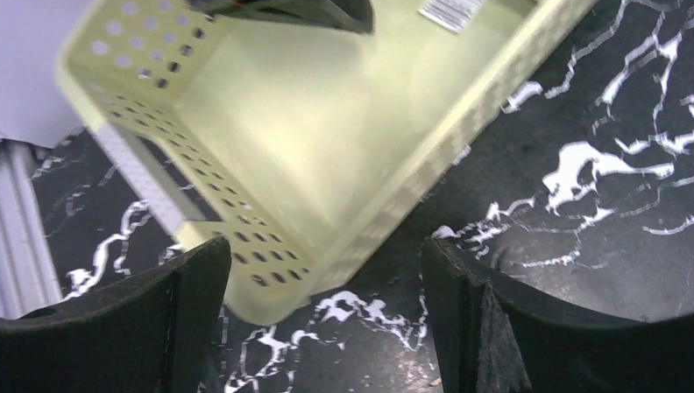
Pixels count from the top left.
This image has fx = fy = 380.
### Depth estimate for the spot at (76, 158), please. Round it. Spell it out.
thirty-three centimetres

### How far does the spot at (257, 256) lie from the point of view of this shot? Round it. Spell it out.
nineteen centimetres

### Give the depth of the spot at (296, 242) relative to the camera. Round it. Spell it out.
twenty-four centimetres

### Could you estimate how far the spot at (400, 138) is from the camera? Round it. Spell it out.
twenty-three centimetres

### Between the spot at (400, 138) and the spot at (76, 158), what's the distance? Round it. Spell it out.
twenty-nine centimetres

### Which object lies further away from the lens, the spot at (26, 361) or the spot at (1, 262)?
the spot at (1, 262)

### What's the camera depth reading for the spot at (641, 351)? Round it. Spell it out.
five centimetres

